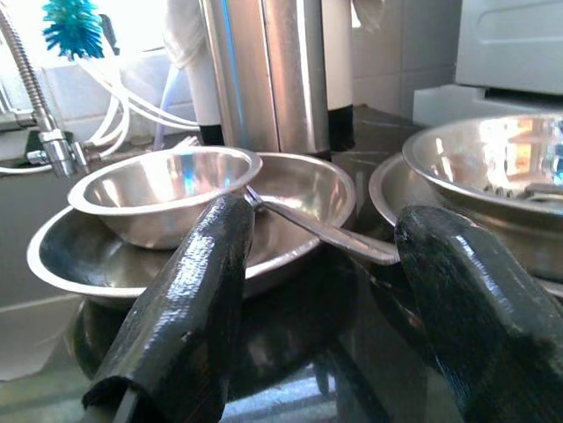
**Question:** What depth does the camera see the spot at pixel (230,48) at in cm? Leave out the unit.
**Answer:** 31.4

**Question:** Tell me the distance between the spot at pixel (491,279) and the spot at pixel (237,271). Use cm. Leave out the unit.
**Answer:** 4.8

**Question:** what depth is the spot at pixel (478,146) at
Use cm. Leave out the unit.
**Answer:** 21.3

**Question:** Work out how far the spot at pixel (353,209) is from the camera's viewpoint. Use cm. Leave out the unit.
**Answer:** 19.3

